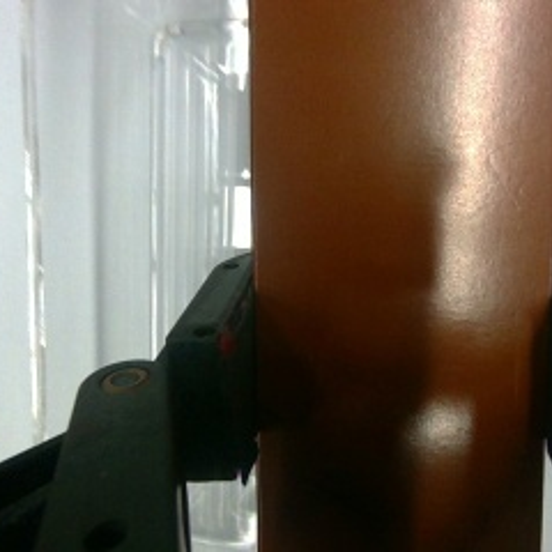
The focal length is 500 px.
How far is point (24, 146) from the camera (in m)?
0.257
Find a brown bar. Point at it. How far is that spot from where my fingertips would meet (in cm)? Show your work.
Where the fingertips would meet: at (385, 309), depth ≈ 11.4 cm
Brown bar: at (405, 88), depth ≈ 7.8 cm
Ahead = object depth − fingertip depth = 7.8 − 11.4 = -3.6 cm
Right of the fingertips ≈ 0.0 cm
Down from the fingertips ≈ -3.7 cm
Straight-line distance = √(ahead² + right² + down²) = √((-3.6)² + 0.0² + (-3.7)²) = 5.2 cm
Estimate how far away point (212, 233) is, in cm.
24.4
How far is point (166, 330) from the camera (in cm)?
25.4
